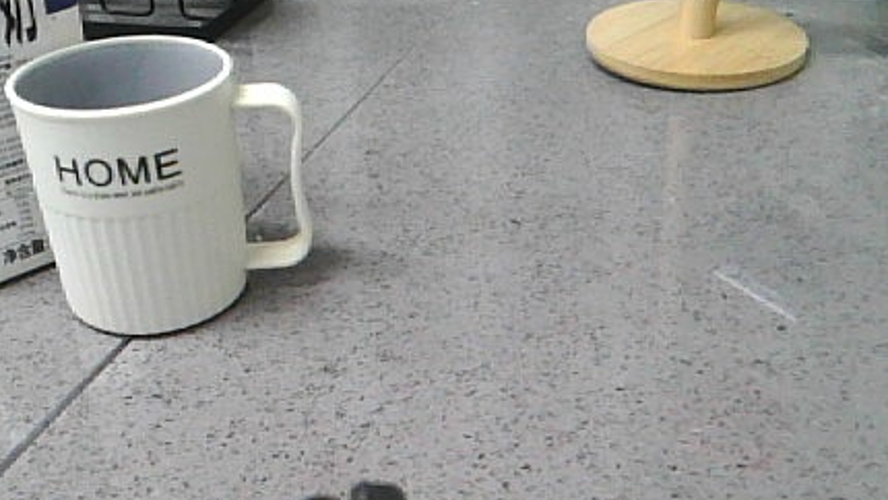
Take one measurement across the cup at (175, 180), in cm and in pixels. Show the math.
Real span ~ 11.4 cm
Edges: (134, 38), (214, 314)
Span in the image = sqrt((214 - 134)**2 + (314 - 38)**2) = 287 px
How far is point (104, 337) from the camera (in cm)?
39.5
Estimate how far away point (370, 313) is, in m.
0.397
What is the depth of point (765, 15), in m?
0.629
